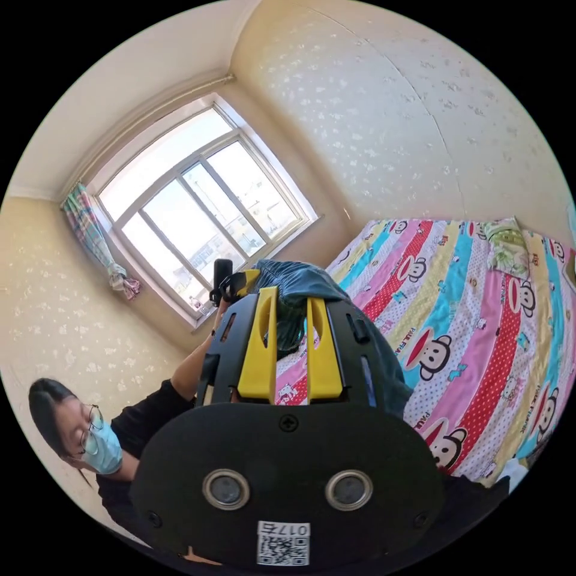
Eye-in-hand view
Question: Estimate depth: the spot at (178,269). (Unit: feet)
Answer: 4.6 ft

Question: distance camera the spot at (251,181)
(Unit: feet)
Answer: 4.9 ft

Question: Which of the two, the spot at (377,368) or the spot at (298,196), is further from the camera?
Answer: the spot at (298,196)

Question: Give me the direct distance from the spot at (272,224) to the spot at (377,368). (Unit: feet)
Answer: 5.9 ft

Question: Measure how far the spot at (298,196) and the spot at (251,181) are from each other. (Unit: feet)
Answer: 1.7 ft

